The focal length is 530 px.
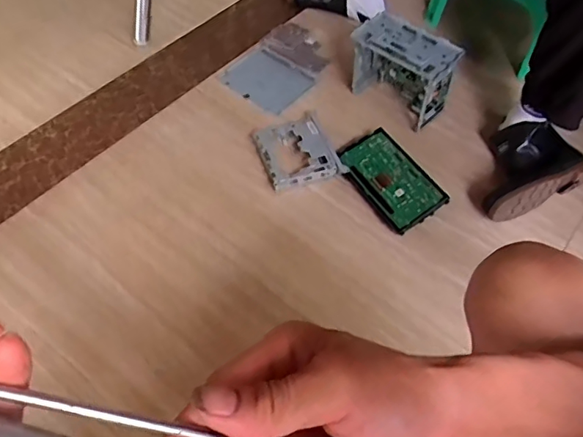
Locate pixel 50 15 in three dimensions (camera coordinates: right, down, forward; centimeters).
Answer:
(-58.2, -49.0, 126.3)

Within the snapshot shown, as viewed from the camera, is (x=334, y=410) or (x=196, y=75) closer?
(x=334, y=410)

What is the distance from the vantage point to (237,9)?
1248mm

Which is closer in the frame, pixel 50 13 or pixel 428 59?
pixel 428 59

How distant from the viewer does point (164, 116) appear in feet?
3.550

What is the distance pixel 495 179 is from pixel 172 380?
2.228 ft

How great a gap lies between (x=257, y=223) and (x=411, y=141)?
1.178ft

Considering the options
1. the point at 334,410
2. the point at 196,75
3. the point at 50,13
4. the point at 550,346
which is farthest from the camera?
the point at 50,13

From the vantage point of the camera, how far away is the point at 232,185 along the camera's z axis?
39.09 inches

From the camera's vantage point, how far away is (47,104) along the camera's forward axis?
3.613 feet

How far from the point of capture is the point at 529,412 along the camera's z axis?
0.888 ft

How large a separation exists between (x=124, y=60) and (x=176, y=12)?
172mm

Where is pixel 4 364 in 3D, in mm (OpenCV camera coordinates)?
(-110, 56, 206)

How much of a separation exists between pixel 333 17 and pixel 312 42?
0.095 metres

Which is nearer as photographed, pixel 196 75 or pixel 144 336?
pixel 144 336

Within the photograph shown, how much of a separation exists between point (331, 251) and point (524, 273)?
545 millimetres

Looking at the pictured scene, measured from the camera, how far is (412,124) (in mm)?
1060

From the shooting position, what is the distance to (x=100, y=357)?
814 millimetres

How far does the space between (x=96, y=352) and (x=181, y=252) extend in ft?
0.668

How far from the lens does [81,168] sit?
99.8 centimetres

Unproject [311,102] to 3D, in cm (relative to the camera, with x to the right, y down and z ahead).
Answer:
(4.2, -24.3, 109.0)

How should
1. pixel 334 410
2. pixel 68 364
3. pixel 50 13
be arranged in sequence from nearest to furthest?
pixel 334 410, pixel 68 364, pixel 50 13

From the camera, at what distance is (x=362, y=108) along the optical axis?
42.81 inches
